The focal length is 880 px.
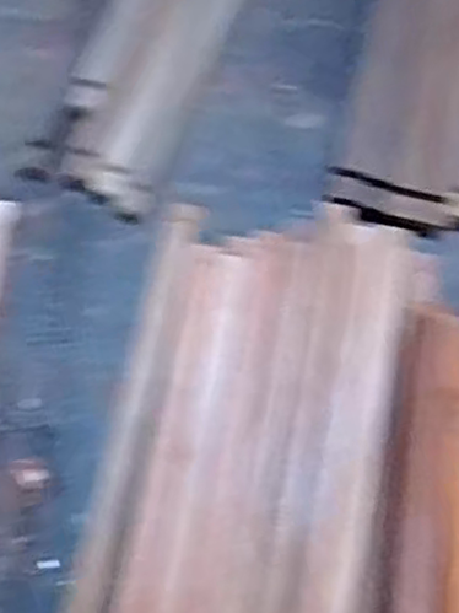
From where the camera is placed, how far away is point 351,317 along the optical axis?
0.570 m

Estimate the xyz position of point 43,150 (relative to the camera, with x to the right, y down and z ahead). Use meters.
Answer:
(-0.134, -0.112, 0.624)

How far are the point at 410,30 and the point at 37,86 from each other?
27.5 centimetres

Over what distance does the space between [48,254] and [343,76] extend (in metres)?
0.247

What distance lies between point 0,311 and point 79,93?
0.168 meters

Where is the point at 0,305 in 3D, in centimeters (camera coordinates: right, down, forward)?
(-15.9, -0.1, 59.8)

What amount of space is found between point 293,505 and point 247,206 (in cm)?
20.4

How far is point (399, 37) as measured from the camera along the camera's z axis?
0.631m

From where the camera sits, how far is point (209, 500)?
1.782 feet

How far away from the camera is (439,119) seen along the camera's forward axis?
623mm

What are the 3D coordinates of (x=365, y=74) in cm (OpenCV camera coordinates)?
(9.6, -16.5, 63.1)

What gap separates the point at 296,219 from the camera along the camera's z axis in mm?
597

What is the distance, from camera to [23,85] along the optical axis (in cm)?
65.3

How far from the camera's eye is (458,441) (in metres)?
0.530

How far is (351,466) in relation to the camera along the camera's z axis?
1.791ft

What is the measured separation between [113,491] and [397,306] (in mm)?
216

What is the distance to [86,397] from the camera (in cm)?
59.6
